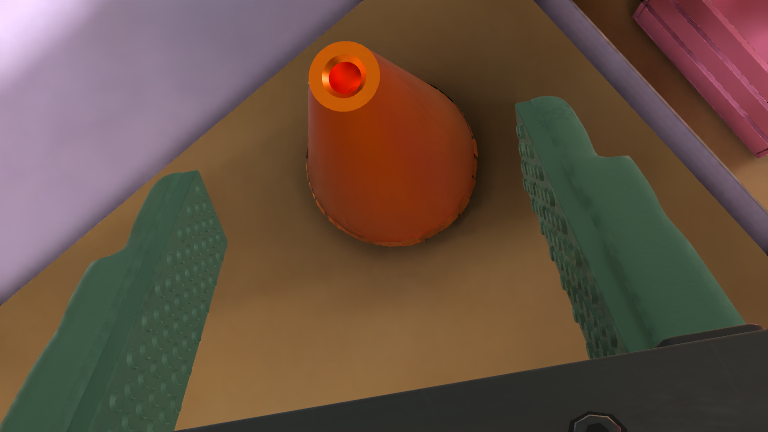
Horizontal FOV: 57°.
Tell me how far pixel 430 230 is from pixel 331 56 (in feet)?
0.338

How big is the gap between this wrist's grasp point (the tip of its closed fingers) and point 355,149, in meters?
0.014

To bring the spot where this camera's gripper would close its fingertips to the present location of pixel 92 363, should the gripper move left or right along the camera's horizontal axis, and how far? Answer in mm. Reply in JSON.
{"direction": "left", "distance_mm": 37}

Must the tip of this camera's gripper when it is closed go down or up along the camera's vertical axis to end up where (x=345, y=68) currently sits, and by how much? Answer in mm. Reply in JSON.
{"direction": "up", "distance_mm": 23}

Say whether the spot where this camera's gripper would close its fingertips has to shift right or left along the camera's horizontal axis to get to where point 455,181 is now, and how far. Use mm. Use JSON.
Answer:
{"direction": "right", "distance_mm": 27}

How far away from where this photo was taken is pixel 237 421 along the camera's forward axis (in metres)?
0.068

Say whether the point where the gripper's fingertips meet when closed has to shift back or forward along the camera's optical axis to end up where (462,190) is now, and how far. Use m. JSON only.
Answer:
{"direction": "forward", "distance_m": 0.082}

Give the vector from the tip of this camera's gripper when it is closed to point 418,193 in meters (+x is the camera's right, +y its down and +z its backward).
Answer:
(0.014, 0.002, -0.051)

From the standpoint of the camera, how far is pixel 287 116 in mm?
261

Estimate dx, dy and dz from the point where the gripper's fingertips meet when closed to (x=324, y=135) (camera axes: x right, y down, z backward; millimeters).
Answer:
(-9, -10, -11)

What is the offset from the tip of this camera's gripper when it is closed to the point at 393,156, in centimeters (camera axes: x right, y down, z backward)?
(0.7, -0.6, -2.1)

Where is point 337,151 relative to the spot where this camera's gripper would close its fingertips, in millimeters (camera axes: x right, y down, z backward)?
(-7, -7, -16)

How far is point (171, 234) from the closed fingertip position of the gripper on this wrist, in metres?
0.043

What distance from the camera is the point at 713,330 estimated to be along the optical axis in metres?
0.080

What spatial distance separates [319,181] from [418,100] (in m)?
0.052

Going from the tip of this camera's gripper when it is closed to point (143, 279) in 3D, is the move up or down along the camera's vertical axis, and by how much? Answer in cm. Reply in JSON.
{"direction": "down", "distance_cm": 1.9}

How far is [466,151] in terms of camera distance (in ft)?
0.749

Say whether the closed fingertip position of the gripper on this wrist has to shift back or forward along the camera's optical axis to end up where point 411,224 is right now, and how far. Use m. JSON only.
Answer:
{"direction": "forward", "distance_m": 0.073}

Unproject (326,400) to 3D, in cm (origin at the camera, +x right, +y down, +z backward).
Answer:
(-2.0, 6.6, -25.0)

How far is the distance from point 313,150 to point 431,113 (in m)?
0.033
